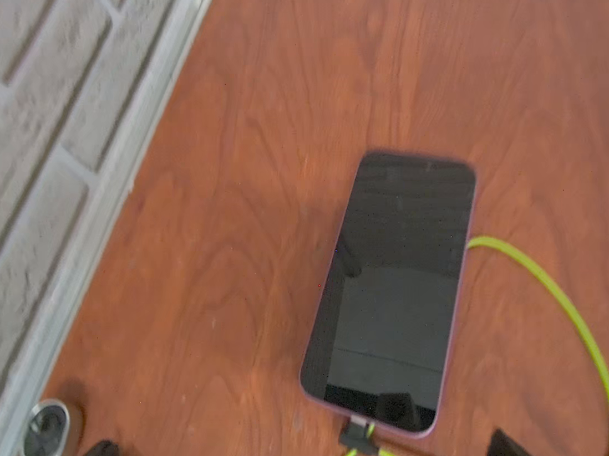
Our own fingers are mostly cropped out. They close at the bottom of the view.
How much reach is still needed along the approach axis to get level with the wired earphones seen at (559, 298)? Measure in centimeters. Return JSON. -> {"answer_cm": 10.1}
Sideways move to line up with the wired earphones seen at (559, 298), please. Measure in centimeters. Return JSON. Positive means right. -> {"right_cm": 13.5}
